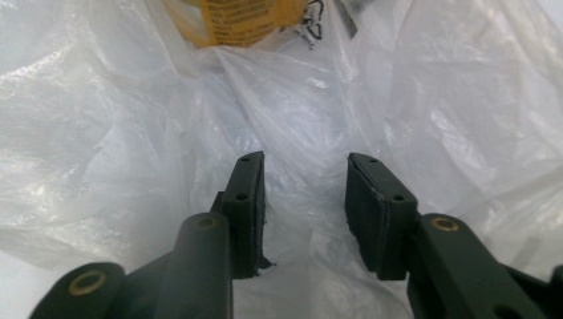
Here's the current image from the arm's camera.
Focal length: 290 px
The 3D distance between the bag at pixel column 306, row 100 and pixel column 332, row 235 comes to 60 mm.
The 3D distance between pixel column 197, row 93 and pixel column 490, row 33 comes to 149 mm.
Seen from the camera, pixel column 396, row 97 lies at a depth of 133 mm.
The camera is separated from pixel column 197, row 93 by 128 mm.
Pixel column 490, row 33 lies at roughly 145 mm from the camera.
